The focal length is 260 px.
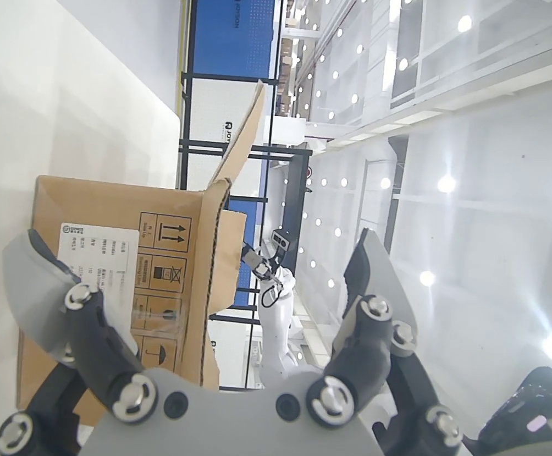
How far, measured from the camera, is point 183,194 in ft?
0.70

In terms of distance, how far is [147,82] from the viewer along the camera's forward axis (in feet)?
6.35

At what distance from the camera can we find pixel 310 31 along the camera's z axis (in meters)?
5.75

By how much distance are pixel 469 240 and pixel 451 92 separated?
2195mm

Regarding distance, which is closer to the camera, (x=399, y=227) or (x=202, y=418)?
(x=202, y=418)

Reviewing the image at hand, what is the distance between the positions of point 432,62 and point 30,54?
5427mm

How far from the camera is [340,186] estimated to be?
6622 millimetres

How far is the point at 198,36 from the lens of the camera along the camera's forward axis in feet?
9.57

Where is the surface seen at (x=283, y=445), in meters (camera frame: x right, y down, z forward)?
(0.002, 0.044, 0.053)

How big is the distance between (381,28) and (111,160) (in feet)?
19.31

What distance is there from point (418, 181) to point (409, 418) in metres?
5.65

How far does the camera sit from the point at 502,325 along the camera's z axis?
151.72 inches

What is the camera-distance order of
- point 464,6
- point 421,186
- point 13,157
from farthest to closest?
1. point 421,186
2. point 464,6
3. point 13,157

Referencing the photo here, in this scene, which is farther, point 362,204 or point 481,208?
point 362,204

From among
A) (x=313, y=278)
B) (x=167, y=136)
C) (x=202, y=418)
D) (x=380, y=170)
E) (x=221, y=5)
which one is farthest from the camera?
(x=313, y=278)

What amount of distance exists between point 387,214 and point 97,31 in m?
5.48

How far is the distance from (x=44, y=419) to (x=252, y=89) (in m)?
3.48

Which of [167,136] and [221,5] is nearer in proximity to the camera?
[167,136]

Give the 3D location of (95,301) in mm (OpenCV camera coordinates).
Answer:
(-56, 23, 75)

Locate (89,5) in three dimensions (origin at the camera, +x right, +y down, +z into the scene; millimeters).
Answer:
(-895, -1095, 1067)

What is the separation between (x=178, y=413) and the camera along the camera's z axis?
5.6 centimetres

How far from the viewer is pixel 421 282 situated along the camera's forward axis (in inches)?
192.65

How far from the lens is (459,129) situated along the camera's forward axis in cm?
449.2
